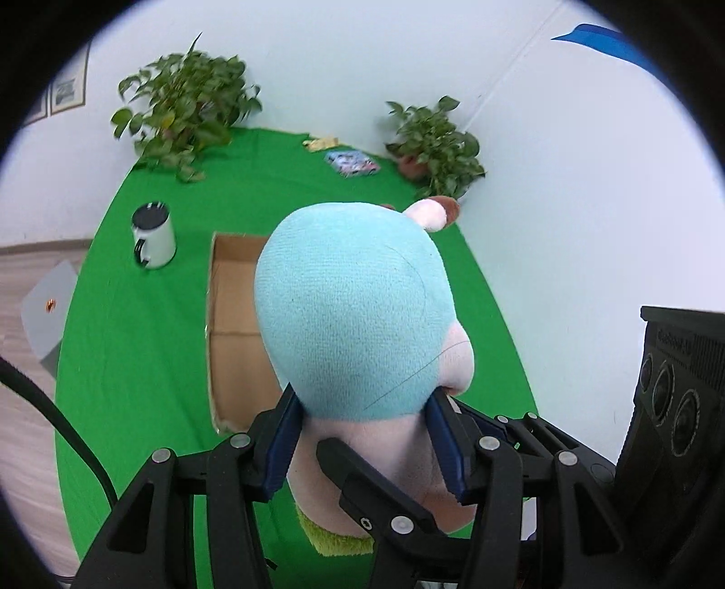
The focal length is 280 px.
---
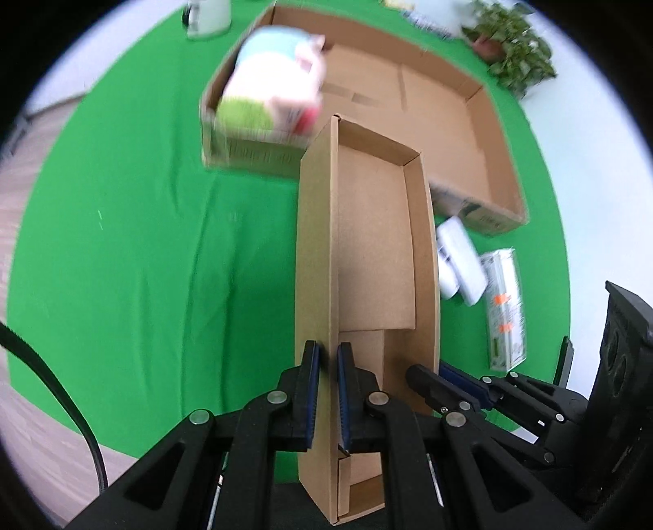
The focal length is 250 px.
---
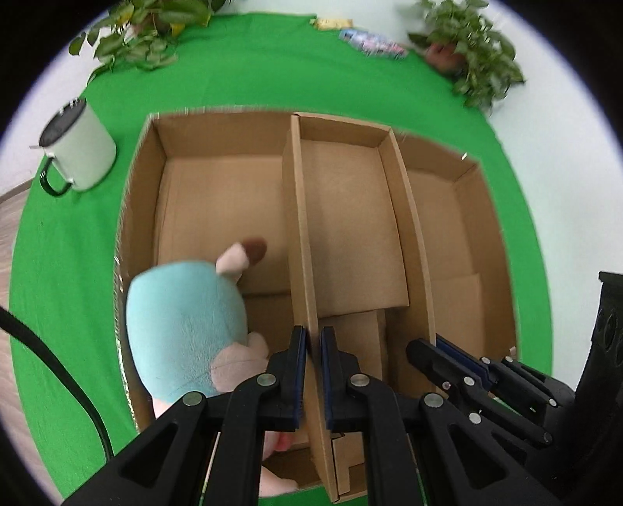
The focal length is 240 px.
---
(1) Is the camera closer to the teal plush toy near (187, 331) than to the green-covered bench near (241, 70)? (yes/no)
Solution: yes
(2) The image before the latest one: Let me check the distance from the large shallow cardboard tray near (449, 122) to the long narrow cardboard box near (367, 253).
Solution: 364 millimeters
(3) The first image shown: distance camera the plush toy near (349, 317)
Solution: 89 millimeters
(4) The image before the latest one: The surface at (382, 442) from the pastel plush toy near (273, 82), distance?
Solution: 248 millimeters
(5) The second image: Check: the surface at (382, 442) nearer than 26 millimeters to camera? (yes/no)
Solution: no
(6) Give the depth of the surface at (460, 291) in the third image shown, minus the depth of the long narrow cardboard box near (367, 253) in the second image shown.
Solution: 128 millimeters
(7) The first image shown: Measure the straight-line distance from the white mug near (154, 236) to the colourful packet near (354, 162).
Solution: 739 millimeters
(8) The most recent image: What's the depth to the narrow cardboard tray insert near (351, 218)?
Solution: 166 millimeters
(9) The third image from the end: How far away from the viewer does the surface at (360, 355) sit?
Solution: 91 millimeters
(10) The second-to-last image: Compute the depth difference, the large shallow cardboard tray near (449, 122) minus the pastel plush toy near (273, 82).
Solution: 176 millimeters
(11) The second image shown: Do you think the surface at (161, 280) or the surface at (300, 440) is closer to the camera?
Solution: the surface at (300, 440)
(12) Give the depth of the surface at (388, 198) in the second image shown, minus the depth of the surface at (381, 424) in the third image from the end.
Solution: 77 millimeters
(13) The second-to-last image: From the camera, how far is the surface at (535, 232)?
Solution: 393 millimeters
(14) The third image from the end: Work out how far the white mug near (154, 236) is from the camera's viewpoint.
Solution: 392 millimeters
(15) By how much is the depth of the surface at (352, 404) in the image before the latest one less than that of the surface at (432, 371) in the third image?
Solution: 49 millimeters
